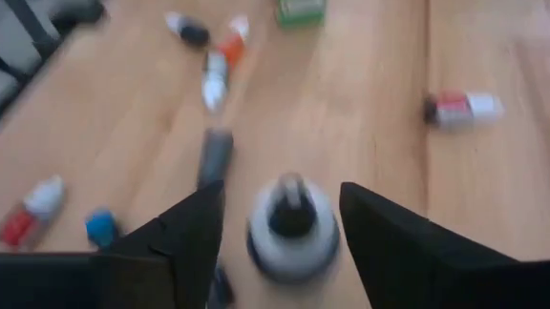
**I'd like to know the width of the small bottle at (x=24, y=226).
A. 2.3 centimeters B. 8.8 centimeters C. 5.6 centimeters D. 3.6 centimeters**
A. 2.3 centimeters

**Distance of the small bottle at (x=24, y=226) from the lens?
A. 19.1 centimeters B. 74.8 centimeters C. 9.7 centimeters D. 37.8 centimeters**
A. 19.1 centimeters

